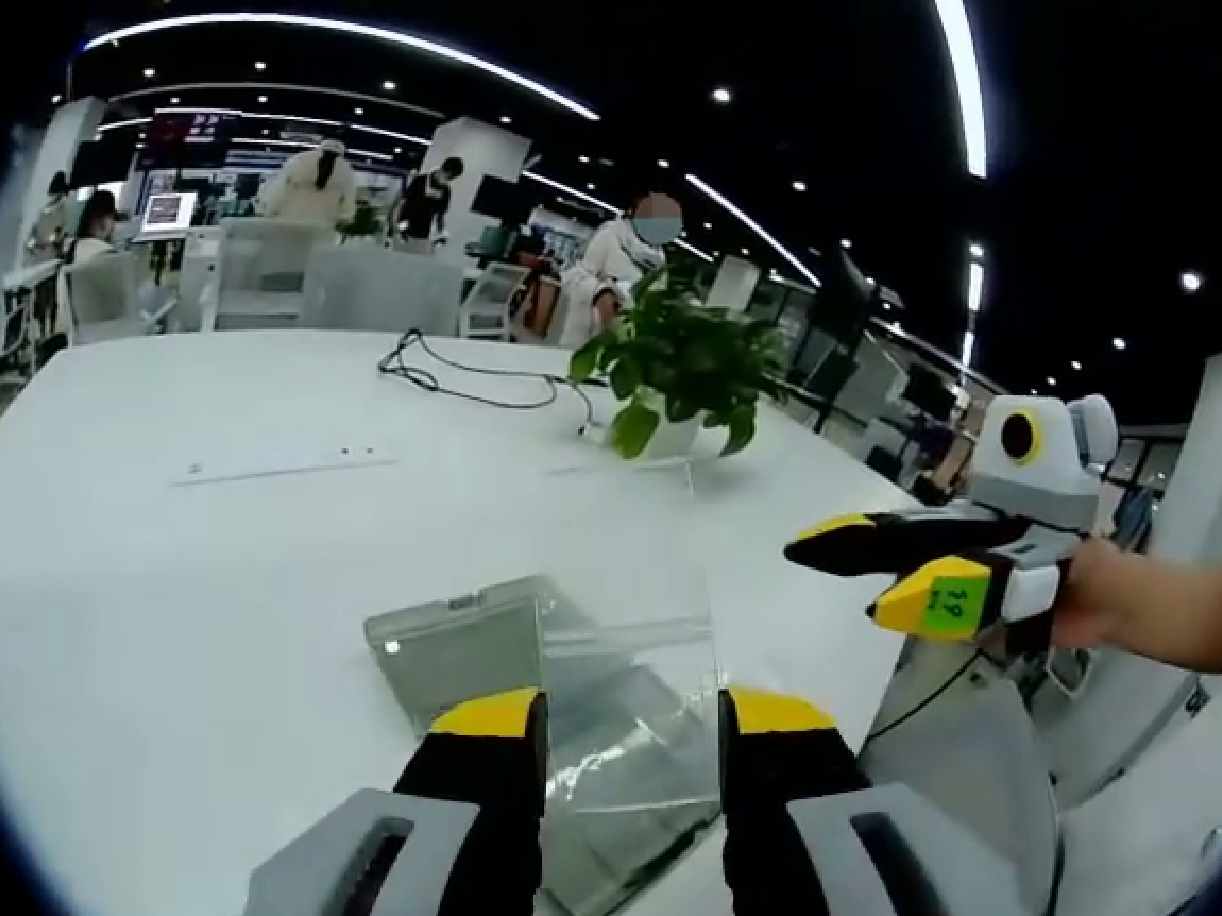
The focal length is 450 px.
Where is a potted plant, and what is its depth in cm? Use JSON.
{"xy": [691, 364], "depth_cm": 63.5}
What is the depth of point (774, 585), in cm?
56.0
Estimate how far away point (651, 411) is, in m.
0.66
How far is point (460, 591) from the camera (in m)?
0.36
